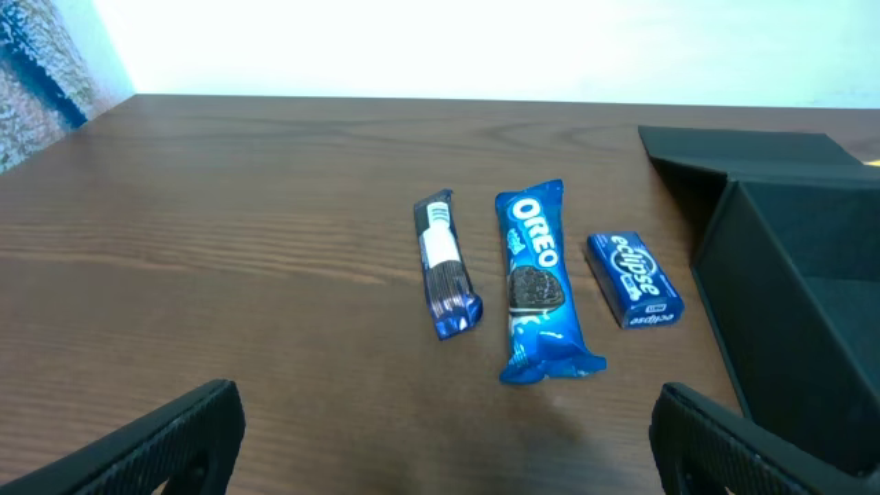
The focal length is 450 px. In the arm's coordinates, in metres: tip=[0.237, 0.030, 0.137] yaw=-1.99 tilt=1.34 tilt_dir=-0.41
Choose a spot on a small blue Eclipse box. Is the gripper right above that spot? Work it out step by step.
Small blue Eclipse box: at (646, 303)
Where the gripper would land: below the picture
Gap right in the picture: about 0.127 m
Gap up in the picture: about 0.147 m
Picture right, in the arm's axes = (cos(yaw), sin(yaw)) = (cos(-1.99), sin(-1.99)) = (-0.407, -0.913)
Picture up, in the arm's axes = (-sin(yaw), cos(yaw)) = (0.913, -0.407)
Move = gap right * picture right + gap up * picture up = 0.127 * (-0.407, -0.913) + 0.147 * (0.913, -0.407) = (0.083, -0.176) m
Goal = tip + move = (0.237, 0.030) + (0.083, -0.176) = (0.320, -0.146) m
Distance to move = sqrt(0.083^2 + (-0.176)^2) = 0.195 m
Lined up (within 0.02 m)? 0.195 >= 0.02, so no
